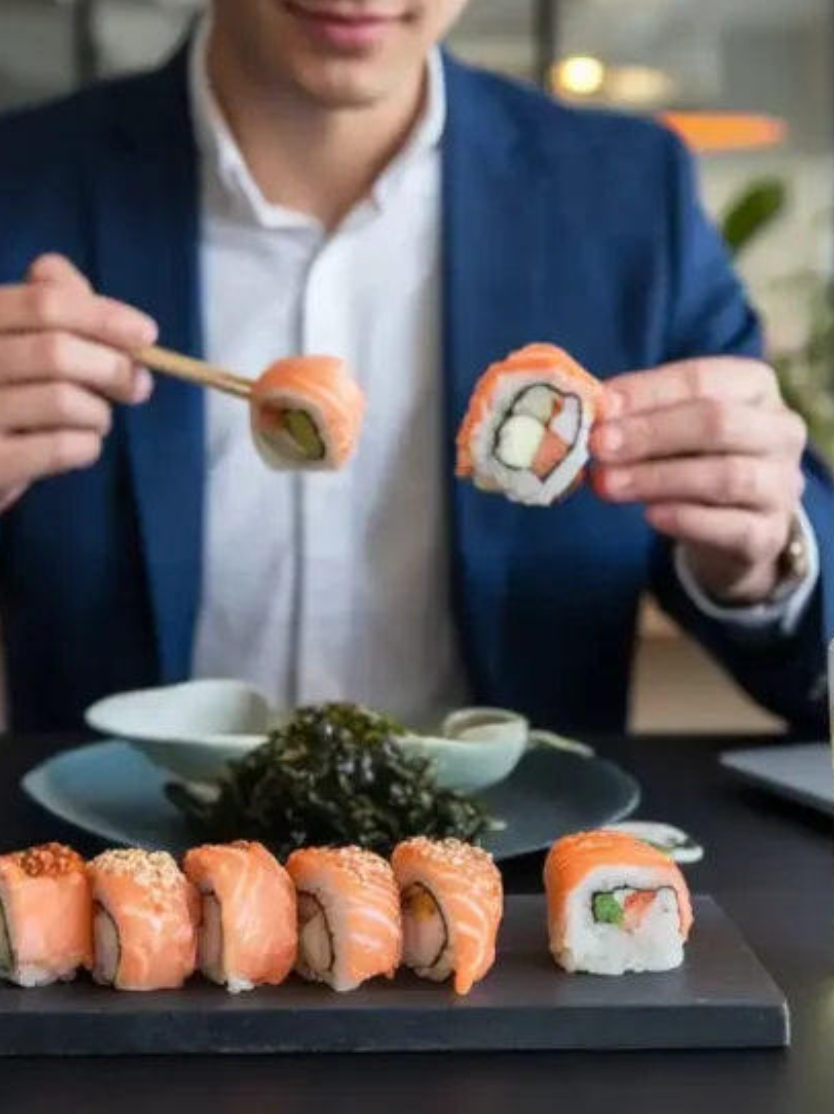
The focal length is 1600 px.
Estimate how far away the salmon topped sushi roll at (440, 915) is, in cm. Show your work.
Edges: (454, 839), (454, 992)
Actual size ≈ 5.9 cm
Size in the image = 992 - 839 = 153 px
Depth = focal length × actual size / size in the image = 1600 × 5.9 / 153 = 61.7 cm
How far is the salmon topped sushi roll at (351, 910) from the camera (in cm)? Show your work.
Edges: (344, 847), (344, 992)
Actual size ≈ 5.6 cm
Size in the image = 992 - 847 = 145 px
Depth = focal length × actual size / size in the image = 1600 × 5.6 / 145 = 61.8 cm
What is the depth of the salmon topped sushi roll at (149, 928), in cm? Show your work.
Edges: (142, 849), (142, 991)
Actual size ≈ 5.4 cm
Size in the image = 991 - 849 = 142 px
Depth = focal length × actual size / size in the image = 1600 × 5.4 / 142 = 60.8 cm
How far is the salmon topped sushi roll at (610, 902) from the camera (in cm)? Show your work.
Edges: (547, 904), (693, 904)
Actual size ≈ 5.7 cm
Size in the image = 693 - 547 = 146 px
Depth = focal length × actual size / size in the image = 1600 × 5.7 / 146 = 62.5 cm
